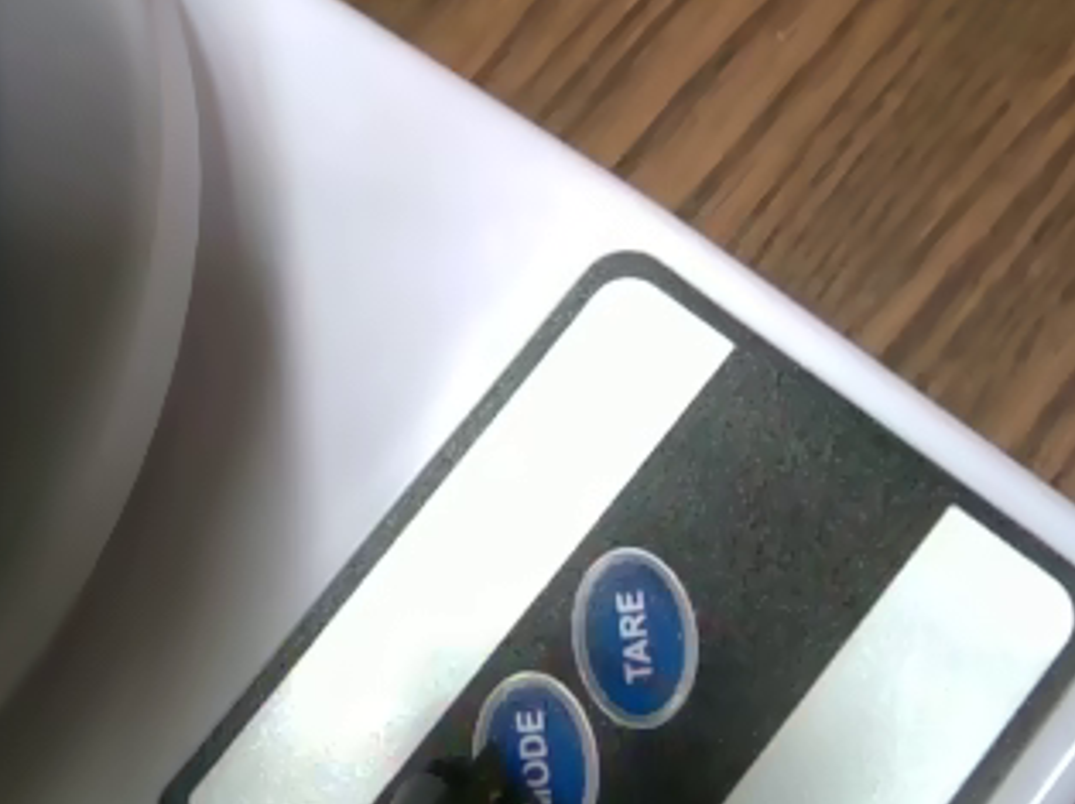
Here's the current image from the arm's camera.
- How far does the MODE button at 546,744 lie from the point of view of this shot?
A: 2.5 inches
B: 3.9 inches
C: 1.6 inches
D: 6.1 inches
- B
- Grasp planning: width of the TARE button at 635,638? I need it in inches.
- 0.4 inches.
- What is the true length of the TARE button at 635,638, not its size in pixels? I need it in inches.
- 0.6 inches.
